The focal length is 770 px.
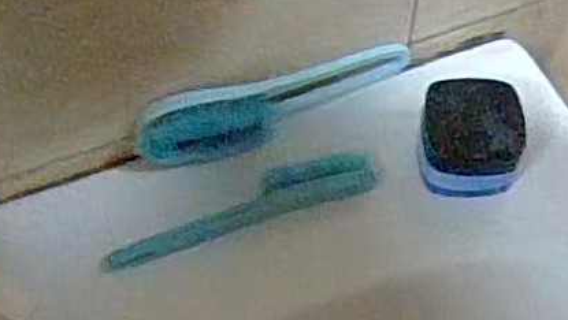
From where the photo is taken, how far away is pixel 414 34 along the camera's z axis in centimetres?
54.7

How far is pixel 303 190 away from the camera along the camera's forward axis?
19.64 inches

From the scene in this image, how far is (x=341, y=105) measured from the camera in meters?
0.55

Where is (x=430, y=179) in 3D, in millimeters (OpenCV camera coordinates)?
(94, 13, 495)

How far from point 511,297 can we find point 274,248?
0.15 meters

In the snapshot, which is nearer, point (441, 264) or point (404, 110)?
point (441, 264)

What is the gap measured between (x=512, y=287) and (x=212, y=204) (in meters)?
0.21

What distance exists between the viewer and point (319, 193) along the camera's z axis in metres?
0.50

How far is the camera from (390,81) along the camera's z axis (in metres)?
0.55

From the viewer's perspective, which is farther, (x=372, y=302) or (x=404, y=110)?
(x=404, y=110)

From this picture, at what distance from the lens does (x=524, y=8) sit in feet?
1.86

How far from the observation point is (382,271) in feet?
1.60

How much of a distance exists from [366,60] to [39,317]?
0.875ft

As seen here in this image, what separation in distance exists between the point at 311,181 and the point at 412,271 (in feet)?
0.28

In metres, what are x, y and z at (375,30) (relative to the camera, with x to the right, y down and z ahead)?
(0.065, -0.091, 0.538)

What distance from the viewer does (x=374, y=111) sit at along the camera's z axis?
550 millimetres

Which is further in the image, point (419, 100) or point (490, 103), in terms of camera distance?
point (419, 100)

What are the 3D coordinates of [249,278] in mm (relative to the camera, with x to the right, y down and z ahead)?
(-21, 74, 486)

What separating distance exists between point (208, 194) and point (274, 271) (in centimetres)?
9.1

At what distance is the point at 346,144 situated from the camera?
1.791 feet

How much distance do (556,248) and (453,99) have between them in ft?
0.37
